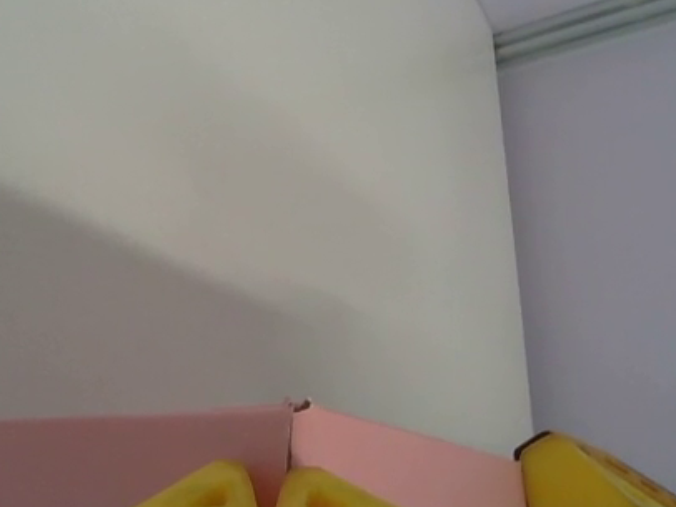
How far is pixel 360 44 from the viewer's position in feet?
1.263

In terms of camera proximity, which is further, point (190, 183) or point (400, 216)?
point (400, 216)

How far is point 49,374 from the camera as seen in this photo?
16.0cm

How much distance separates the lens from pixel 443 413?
432 mm

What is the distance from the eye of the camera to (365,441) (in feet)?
0.375

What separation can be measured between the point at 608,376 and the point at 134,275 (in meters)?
0.631

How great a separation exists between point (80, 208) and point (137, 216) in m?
0.022

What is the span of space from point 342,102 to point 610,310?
0.493 meters

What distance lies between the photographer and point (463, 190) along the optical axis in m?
0.547

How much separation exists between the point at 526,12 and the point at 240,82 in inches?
26.12

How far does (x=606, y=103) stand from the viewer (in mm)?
789

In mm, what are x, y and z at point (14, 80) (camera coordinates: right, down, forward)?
(-84, -45, 162)

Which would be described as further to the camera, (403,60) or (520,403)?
(520,403)

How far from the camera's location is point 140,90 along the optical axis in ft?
0.676

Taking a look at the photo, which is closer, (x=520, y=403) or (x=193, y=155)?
(x=193, y=155)

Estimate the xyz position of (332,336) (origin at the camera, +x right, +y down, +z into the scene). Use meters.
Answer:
(-0.003, 0.039, 0.304)

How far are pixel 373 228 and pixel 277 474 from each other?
275 mm

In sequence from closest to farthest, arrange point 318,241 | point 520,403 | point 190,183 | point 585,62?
point 190,183 < point 318,241 < point 520,403 < point 585,62

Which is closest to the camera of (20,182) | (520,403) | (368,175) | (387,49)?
(20,182)

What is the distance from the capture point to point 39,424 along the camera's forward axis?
0.114 m

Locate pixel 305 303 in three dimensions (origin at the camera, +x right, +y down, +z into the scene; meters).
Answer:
(-0.015, 0.022, 0.285)

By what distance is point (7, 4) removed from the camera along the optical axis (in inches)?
6.41

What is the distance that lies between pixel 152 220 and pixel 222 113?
62 millimetres
